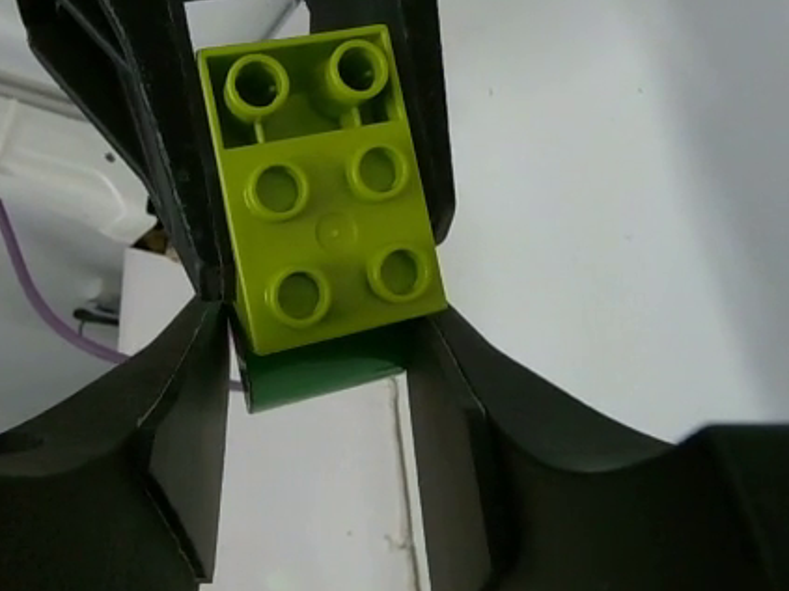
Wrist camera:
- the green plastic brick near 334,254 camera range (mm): 111
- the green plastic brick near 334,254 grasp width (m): 0.03
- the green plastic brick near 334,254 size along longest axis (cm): 5
